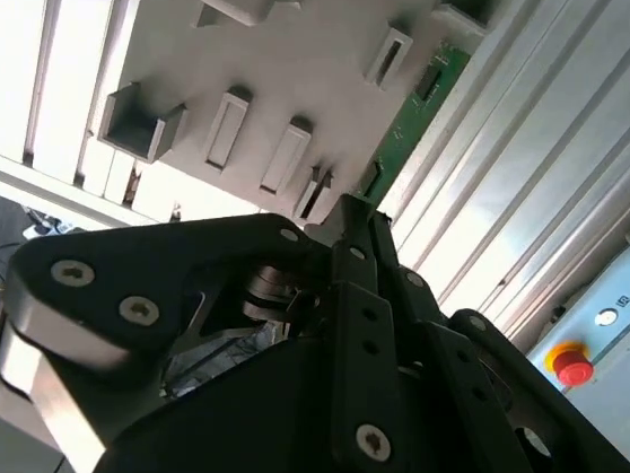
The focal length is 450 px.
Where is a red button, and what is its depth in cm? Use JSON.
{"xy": [572, 369], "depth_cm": 36.2}
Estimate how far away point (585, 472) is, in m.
0.088
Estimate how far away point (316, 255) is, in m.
0.122
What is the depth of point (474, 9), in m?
0.264
